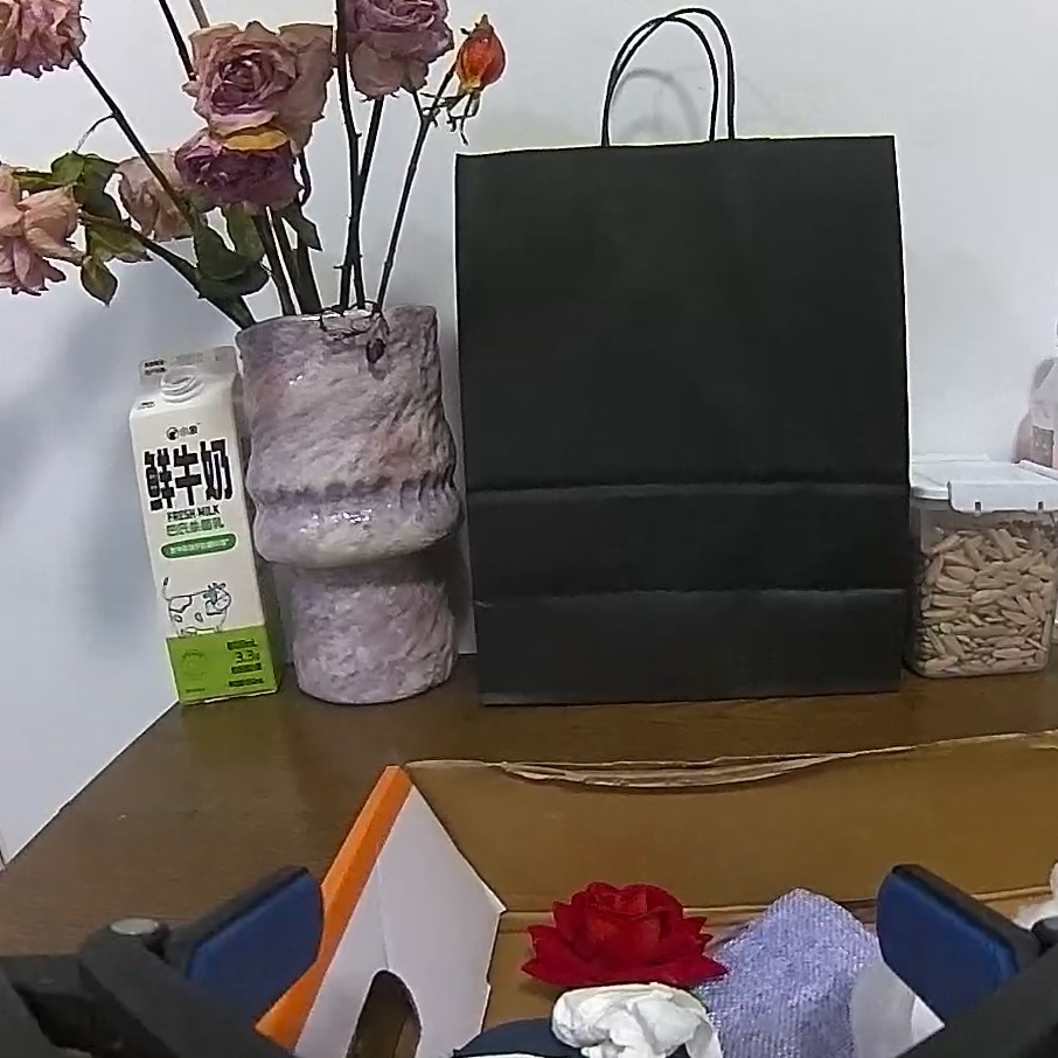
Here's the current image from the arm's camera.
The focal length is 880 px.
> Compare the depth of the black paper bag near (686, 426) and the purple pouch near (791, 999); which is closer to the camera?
Pretty sure it's the purple pouch.
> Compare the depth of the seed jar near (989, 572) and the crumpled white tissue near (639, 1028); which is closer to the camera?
Pretty sure it's the crumpled white tissue.
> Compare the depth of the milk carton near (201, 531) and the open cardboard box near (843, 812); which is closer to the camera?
Pretty sure it's the open cardboard box.
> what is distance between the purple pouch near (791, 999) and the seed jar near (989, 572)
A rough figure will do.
Somewhere around 34 cm.
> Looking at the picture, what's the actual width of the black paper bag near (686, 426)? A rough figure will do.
Something like 26 cm.
